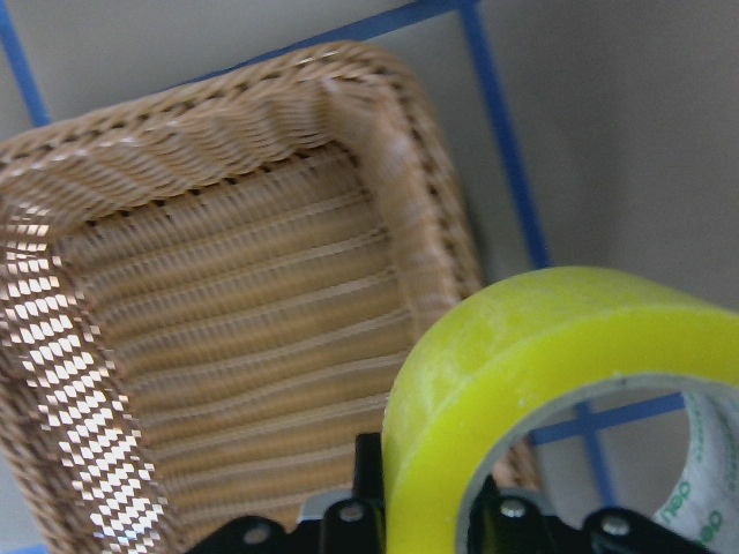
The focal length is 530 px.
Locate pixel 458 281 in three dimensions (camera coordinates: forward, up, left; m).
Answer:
(0.227, -0.002, -0.036)

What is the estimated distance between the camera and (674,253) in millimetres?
283

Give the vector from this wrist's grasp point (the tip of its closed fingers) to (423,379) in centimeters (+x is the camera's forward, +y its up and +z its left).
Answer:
(-2.7, 3.3, 0.0)

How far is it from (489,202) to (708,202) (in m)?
0.11

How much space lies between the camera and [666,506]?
0.18 m

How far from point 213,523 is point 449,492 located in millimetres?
251

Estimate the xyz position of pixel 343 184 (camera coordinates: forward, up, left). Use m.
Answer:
(0.277, 0.048, 0.016)

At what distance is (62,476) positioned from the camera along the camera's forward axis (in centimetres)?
26.9

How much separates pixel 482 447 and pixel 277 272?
0.635ft

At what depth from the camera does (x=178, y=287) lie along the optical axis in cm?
29.2

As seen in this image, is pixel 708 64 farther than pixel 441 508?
Yes

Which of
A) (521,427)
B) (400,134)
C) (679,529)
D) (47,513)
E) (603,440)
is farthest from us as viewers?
(603,440)

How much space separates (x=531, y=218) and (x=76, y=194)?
0.750 ft

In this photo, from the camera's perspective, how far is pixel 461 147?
0.28 m

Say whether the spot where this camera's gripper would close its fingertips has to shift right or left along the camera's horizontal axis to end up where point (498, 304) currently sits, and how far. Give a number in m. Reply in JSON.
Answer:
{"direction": "right", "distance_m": 0.020}

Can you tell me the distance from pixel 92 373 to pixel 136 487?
7.0cm

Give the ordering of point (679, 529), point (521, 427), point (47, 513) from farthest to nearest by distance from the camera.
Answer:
point (47, 513) > point (679, 529) > point (521, 427)

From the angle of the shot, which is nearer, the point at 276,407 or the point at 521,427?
the point at 521,427

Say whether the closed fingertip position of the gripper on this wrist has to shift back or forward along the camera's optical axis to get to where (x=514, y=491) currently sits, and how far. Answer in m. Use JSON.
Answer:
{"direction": "back", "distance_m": 0.036}

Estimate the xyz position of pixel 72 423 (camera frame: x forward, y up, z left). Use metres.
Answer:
(0.278, -0.077, 0.158)

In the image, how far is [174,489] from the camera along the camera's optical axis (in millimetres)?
312

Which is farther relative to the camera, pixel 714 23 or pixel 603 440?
pixel 603 440

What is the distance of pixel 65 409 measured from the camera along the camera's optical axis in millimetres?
276

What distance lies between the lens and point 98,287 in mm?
292

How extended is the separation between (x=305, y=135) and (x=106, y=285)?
0.14 meters

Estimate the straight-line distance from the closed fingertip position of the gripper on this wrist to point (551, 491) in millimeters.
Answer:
189

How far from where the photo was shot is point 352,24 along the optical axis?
10.77 inches
